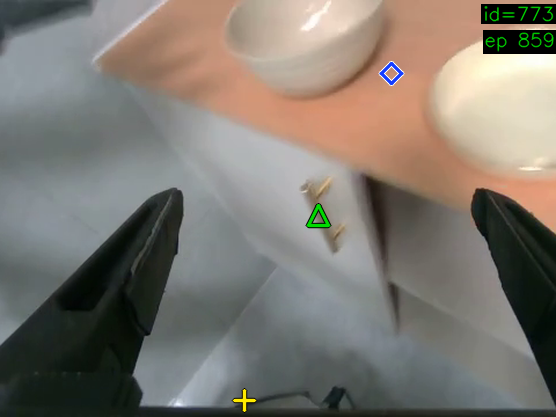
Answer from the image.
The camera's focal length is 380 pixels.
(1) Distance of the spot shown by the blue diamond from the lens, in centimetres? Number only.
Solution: 36.1
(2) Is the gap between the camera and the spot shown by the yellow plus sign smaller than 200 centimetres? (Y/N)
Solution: Y
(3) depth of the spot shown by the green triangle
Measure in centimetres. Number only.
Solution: 43.6
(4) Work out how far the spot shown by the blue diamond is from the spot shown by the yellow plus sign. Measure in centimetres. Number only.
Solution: 94.2
